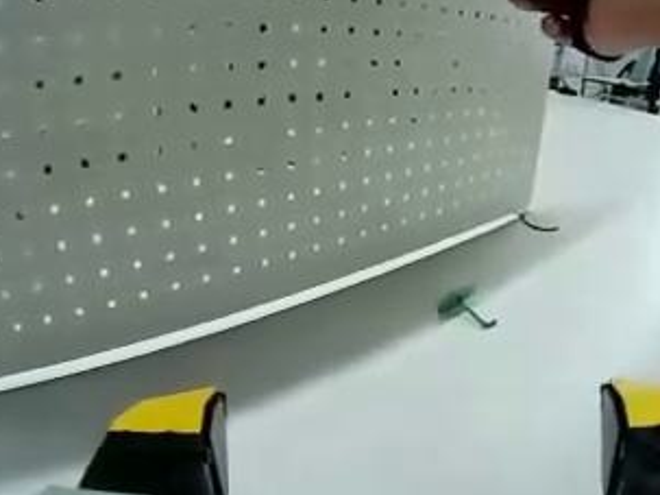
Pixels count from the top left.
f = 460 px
Camera-wise, the point at column 632, row 44 or the white perforated mounting plate near column 142, row 81, which is closer?
point at column 632, row 44
From where this photo was taken, how far away is the loose green hook near column 462, row 308, in centimetres?
40.2
distance from camera to the white table near column 425, row 454, in centimetres?
26.4
distance from camera to the point at column 336, row 145, in centimetres?
36.9
The white table near column 425, row 454 and the loose green hook near column 462, row 308: distance, in centimetres?
16.9
Say the depth of the point at column 70, row 441. [centimetres]
25.3
